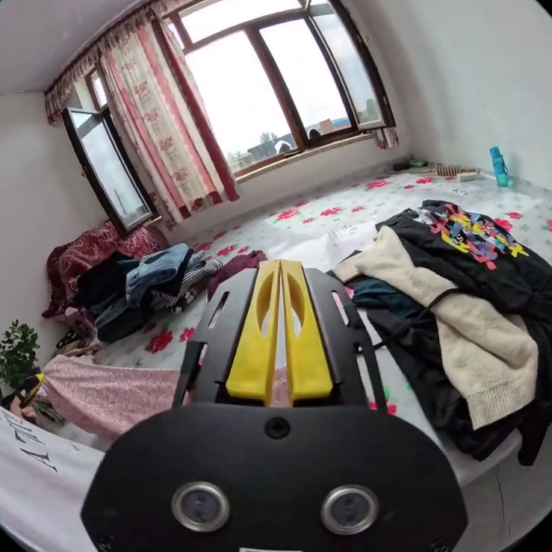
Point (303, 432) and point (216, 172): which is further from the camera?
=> Point (216, 172)
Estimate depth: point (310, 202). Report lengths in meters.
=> 1.62 meters
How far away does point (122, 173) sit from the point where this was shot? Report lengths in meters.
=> 1.67 meters
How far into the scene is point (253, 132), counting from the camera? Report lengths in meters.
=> 1.72 meters
